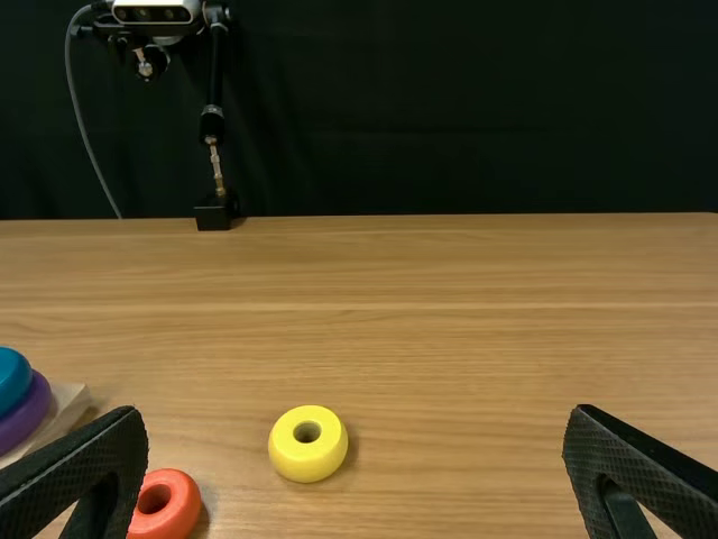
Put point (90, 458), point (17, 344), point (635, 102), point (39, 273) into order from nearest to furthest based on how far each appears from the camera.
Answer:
point (90, 458), point (17, 344), point (39, 273), point (635, 102)

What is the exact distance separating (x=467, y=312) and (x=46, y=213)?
78.4 centimetres

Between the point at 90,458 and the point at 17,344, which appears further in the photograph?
the point at 17,344

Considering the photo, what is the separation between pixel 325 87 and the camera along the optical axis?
660 mm

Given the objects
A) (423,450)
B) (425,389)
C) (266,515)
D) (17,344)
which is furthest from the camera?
(17,344)

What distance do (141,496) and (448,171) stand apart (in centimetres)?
61.1

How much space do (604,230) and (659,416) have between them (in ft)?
1.060

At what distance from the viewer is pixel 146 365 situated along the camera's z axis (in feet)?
1.178

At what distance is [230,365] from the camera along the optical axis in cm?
35.5

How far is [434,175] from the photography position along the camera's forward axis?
70.8cm

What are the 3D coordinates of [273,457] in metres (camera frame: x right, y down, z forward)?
(-0.047, 0.111, 0.259)

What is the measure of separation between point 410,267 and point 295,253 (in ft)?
0.459

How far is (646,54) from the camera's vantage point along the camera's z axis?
0.600 meters

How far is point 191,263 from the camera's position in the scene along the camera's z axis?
1.695 feet

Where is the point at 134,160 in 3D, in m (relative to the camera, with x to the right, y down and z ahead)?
(-0.366, -0.188, 0.727)

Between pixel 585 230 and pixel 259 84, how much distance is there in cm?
51.3

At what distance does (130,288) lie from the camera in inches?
18.54

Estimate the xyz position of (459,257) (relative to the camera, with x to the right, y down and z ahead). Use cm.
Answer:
(12.4, -1.6, 50.5)

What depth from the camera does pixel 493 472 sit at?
0.262 m

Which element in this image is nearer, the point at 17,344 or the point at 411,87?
the point at 17,344

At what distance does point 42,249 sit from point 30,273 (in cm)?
6.9

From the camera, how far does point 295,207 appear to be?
0.758 m
